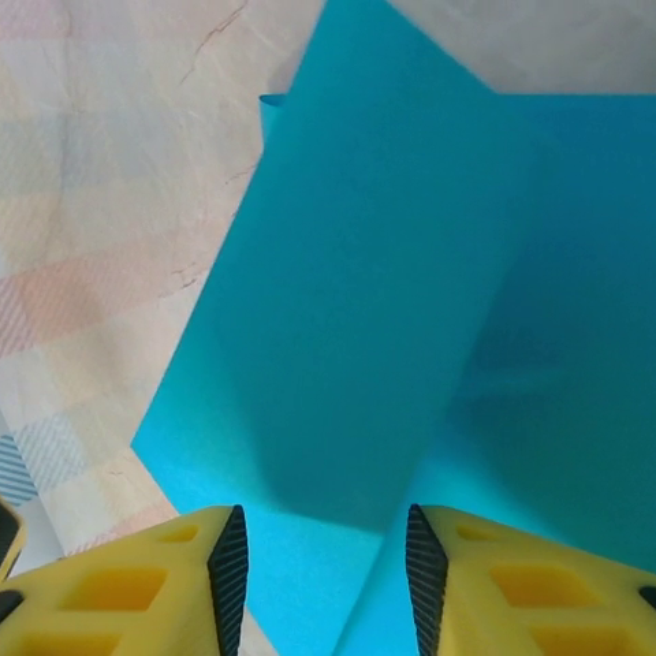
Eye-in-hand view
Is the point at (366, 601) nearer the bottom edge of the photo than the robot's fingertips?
yes
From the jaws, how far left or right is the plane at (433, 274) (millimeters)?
right: 16 mm
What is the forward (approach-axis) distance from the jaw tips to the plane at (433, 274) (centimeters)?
0.9 cm
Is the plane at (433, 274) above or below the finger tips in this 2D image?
above
